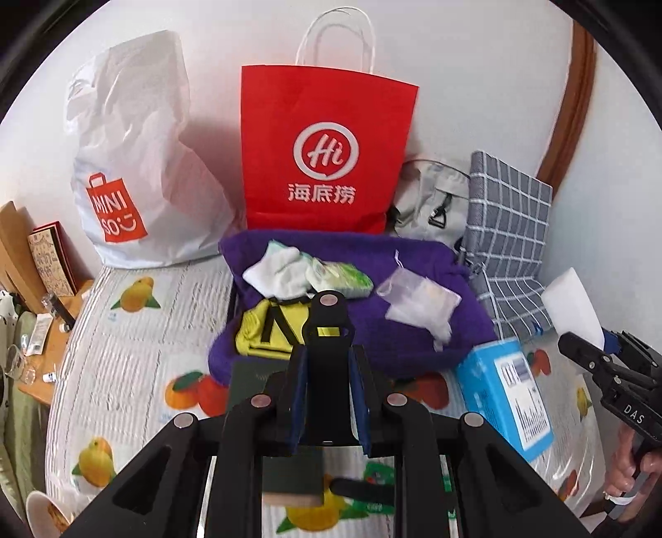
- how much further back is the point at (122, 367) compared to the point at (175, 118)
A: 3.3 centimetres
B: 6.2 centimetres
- A
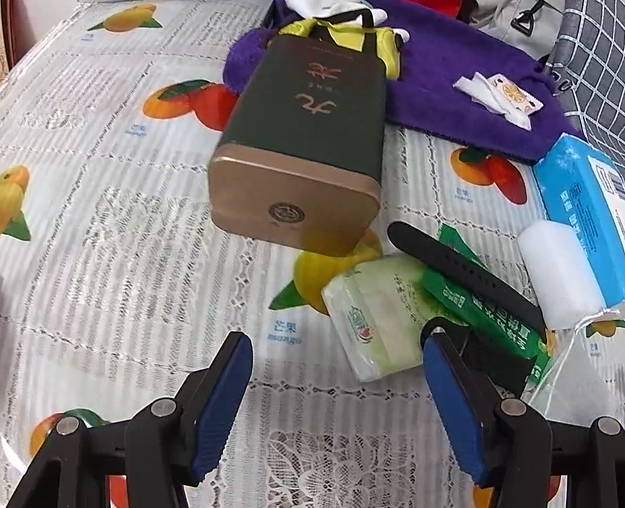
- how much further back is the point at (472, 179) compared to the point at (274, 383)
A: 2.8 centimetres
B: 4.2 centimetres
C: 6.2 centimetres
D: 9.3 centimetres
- D
